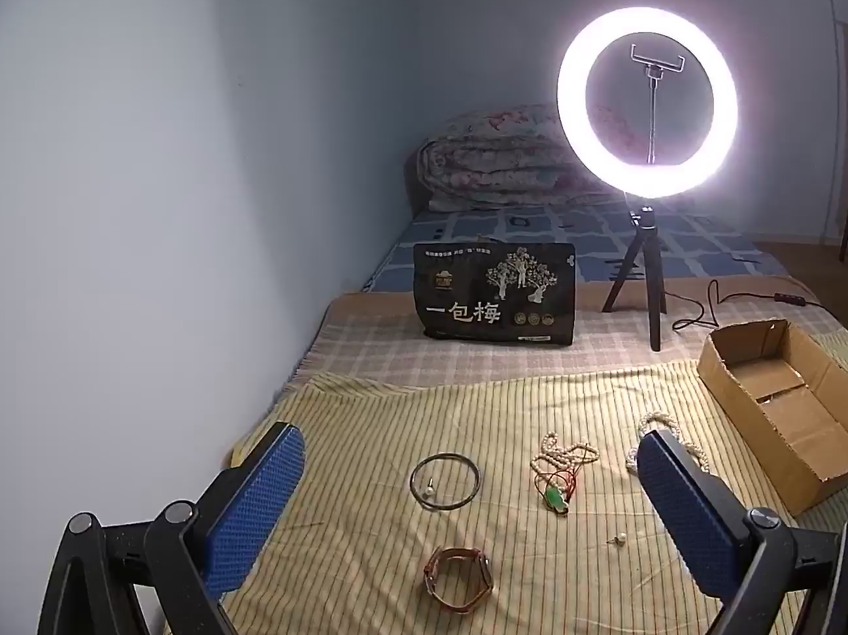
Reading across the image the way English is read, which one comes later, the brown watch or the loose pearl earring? the loose pearl earring
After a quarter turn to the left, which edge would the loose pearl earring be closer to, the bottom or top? top
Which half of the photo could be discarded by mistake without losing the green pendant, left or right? left
